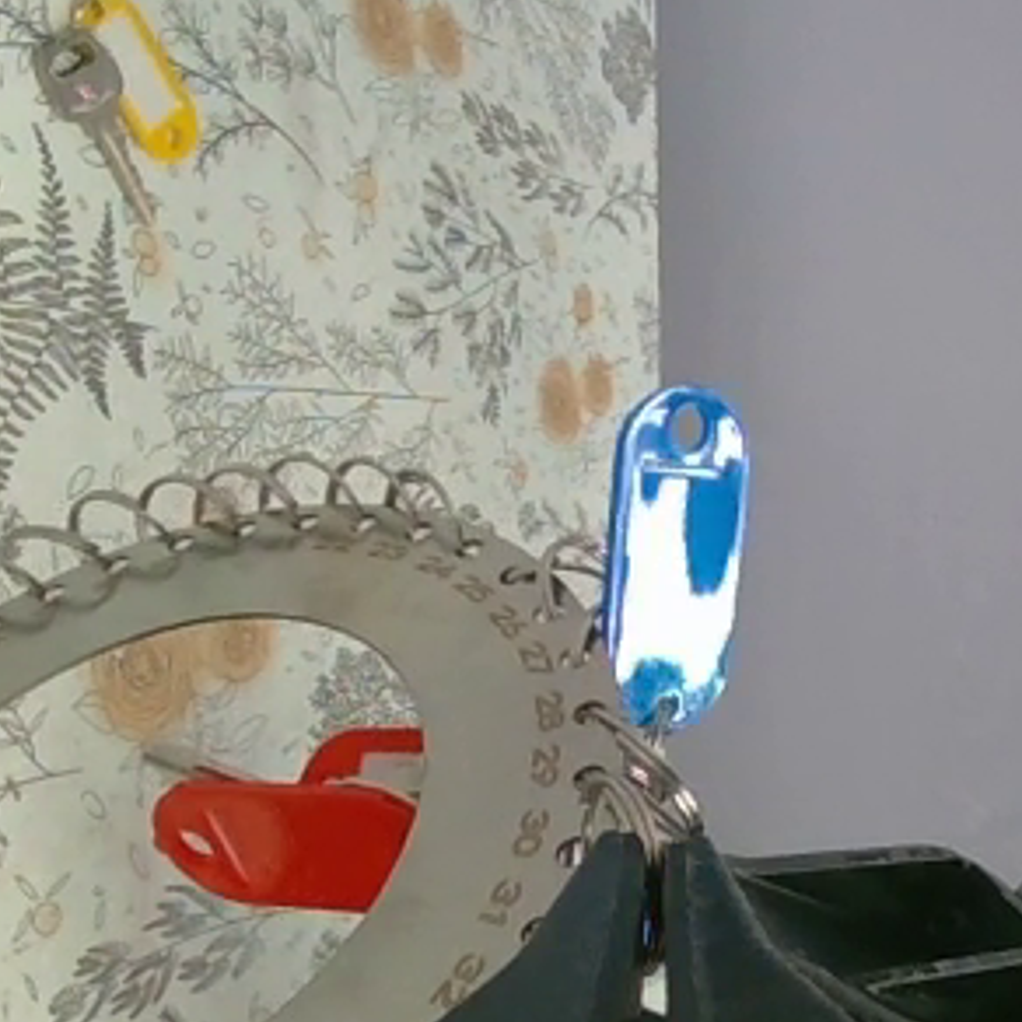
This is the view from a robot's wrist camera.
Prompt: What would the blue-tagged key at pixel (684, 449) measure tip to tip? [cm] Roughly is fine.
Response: 5 cm or so.

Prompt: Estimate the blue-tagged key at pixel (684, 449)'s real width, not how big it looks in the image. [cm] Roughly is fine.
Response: It measures about 2 cm.

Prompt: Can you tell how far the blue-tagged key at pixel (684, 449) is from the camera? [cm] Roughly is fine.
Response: I'd say 19 cm.

